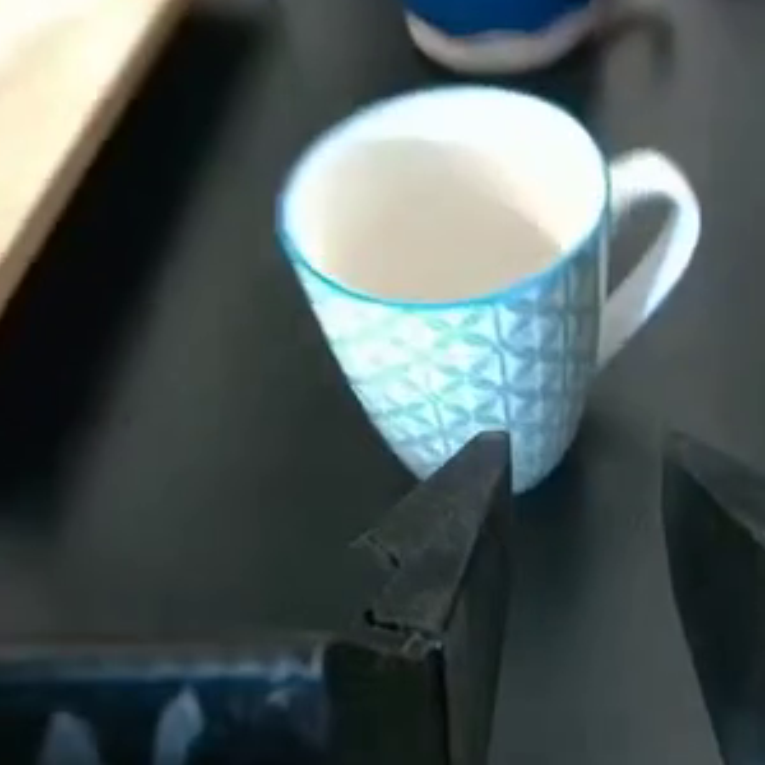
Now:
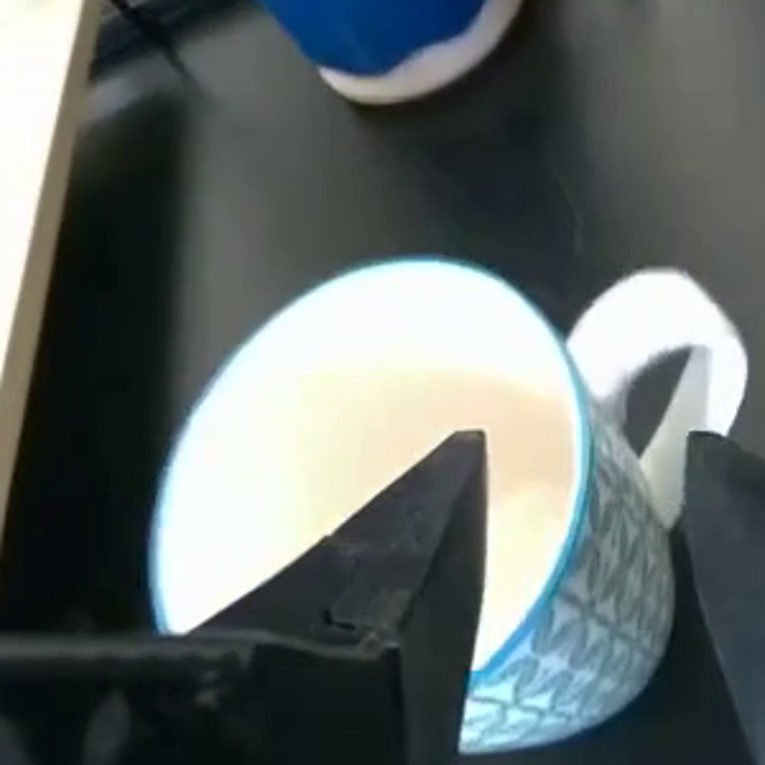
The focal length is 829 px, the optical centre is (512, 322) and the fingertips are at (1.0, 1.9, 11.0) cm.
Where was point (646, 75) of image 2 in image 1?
[655, 120]
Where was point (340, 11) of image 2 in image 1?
out of view
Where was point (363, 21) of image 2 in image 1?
out of view
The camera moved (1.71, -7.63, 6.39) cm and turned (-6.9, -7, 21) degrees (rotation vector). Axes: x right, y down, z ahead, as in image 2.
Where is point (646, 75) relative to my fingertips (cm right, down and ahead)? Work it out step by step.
In image 1: (655, 120)
Lens distortion: small
With the camera's turn undone = (655, 120) rotated by (6.9, 7, -21) degrees = (661, -54)
Disparity in y = -54 - 75 = -129 px
Pixels from centre = -54 - 322 = -376 px
Depth = (focal length × move down - pixels from centre × move ahead) / disparity = (829 × (-7.63) - (-376) × 6.39) / (-129) = (-6325.27 - (-2402.64)) / (-129) = -3922.63 / (-129) = 30.4 cm
Right of the camera = (x - centre x) × depth / focal length = (646 - 512) × 30.4 / 829 = 4.9 cm
Down from the camera = (y - centre y) × depth / focal length = (75 - 322) × 30.4 / 829 = -9.1 cm
From the fingertips = (right, down, depth) - fingertips = (4.9, -9.1, 30.4) - (1.0, 1.9, 11.0) = (3.9, -11.0, 19.4) cm
Between the fingers? no
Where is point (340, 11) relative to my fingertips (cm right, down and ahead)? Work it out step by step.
In image 1: out of view, so can't triangulate
Depth by eye ≈ 30.7 cm
Right of the camera = (x - centre x) × depth / focal length = (340 - 512) × 30.7 / 829 = -6.4 cm
Down from the camera = (y - centre y) × depth / focal length = (11 - 322) × 30.7 / 829 = -11.5 cm
From the fingertips = (right, down, depth) - fingertips = (-6.4, -11.5, 30.7) - (1.0, 1.9, 11.0) = (-7.4, -13.4, 19.7) cm
Between the fingers? no
